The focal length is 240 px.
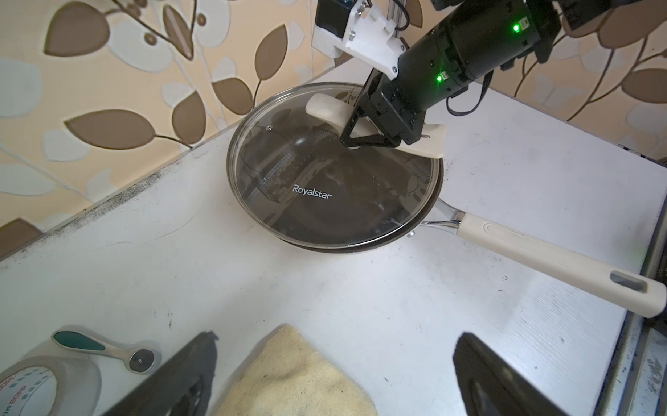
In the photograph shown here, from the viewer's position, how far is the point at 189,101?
48.0cm

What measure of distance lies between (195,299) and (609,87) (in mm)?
868

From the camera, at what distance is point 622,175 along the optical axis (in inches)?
17.39

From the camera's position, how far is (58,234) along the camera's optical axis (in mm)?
410

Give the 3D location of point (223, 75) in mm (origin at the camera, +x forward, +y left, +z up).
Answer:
(497, 224, 254)

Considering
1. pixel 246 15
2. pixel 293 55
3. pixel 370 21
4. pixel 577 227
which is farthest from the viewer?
pixel 293 55

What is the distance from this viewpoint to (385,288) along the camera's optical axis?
1.143ft

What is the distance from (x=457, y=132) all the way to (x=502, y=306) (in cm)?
33.4

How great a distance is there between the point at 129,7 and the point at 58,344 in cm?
44.3

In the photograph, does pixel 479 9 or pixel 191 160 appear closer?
pixel 479 9

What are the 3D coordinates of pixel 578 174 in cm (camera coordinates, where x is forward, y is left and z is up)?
(44.6, -45.8, 5.8)

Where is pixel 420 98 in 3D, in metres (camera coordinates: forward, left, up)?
(0.238, -0.086, 0.101)

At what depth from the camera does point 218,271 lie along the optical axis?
0.369 m

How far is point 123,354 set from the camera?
0.306 metres

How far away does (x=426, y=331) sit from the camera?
31.7 centimetres

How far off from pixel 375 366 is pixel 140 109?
1.774 ft

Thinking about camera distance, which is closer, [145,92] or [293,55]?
[145,92]

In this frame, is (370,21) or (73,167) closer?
(370,21)

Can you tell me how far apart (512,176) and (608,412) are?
1.069 ft

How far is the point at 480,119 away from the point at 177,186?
0.638 m

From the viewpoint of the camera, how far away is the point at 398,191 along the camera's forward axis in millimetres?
312

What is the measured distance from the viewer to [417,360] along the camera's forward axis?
301mm

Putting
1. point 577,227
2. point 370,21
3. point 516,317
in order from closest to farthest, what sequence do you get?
point 370,21 < point 516,317 < point 577,227
